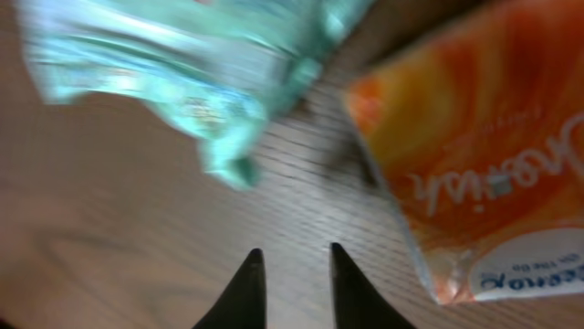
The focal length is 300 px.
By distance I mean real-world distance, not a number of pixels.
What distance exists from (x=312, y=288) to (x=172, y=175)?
0.276ft

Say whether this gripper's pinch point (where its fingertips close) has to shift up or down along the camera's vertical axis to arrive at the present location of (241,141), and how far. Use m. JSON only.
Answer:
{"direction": "up", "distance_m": 0.041}

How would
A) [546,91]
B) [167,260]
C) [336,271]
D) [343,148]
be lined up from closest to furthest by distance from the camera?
[546,91] → [336,271] → [343,148] → [167,260]

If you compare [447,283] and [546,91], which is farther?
[447,283]

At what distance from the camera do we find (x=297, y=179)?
0.387 feet

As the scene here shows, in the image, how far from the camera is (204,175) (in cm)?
13.3

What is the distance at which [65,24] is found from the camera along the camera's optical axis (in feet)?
0.303

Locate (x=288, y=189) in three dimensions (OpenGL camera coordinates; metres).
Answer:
(0.000, -0.011, -0.121)

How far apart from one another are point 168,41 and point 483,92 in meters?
0.079

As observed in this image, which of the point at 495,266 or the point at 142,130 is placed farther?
the point at 142,130

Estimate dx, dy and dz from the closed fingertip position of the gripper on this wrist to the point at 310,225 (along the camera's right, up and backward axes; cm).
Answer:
(0.9, 0.9, -2.9)

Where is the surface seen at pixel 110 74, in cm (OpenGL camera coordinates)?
(-5.7, 2.8, -9.3)

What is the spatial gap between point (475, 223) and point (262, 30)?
2.73 inches

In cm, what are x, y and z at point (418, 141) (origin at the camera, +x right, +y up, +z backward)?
(2.9, 0.5, -6.7)

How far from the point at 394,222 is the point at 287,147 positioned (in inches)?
1.93

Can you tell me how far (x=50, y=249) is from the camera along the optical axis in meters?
0.207

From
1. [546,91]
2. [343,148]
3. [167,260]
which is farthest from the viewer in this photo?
[167,260]

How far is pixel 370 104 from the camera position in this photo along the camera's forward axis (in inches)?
2.71

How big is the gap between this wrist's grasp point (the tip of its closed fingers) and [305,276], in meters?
0.044

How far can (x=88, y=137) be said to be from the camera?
152 mm

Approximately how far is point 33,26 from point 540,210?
0.155m

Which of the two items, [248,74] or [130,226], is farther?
[130,226]

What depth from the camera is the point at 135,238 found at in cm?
16.8

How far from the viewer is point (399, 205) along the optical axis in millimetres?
75

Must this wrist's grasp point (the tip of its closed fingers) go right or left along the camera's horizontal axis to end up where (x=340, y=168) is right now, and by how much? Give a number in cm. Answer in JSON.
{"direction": "right", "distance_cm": 1.9}

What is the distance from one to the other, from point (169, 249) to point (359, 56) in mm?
137

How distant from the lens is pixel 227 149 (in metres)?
0.082
